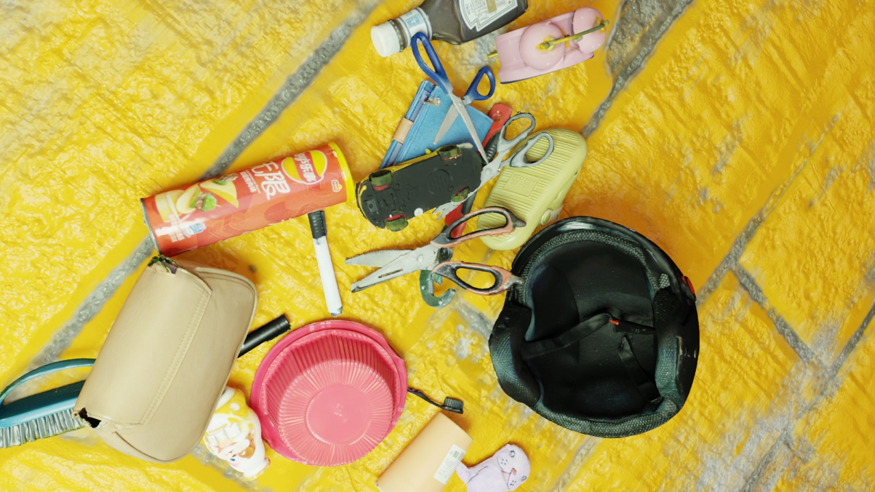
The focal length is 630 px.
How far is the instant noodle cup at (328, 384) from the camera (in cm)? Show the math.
Opposite edges: (251, 393), (407, 393)
True span across the view ~ 18.6 cm
Span in the image = 407 - 251 = 156 px
Distance from the camera = focal length * true span / span in the image = 630 * 18.6 / 156 = 75.1 cm
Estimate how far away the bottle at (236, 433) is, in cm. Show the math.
Opposite edges: (210, 419), (269, 464)
True span across the view ~ 8.5 cm
Span in the image = sqrt((269 - 210)**2 + (464 - 419)**2) = 74 px
Distance from the camera = focal length * true span / span in the image = 630 * 8.5 / 74 = 72.4 cm
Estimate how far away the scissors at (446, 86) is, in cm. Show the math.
Opposite edges: (415, 34), (487, 162)
True span across the view ~ 17.1 cm
Span in the image = sqrt((487 - 415)**2 + (162 - 34)**2) = 147 px
Distance from the camera = focal length * true span / span in the image = 630 * 17.1 / 147 = 73.3 cm
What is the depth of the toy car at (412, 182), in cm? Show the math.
Opposite edges: (361, 213), (480, 156)
True span across the view ~ 15.4 cm
Span in the image = sqrt((480 - 361)**2 + (213 - 156)**2) = 132 px
Distance from the camera = focal length * true span / span in the image = 630 * 15.4 / 132 = 73.5 cm
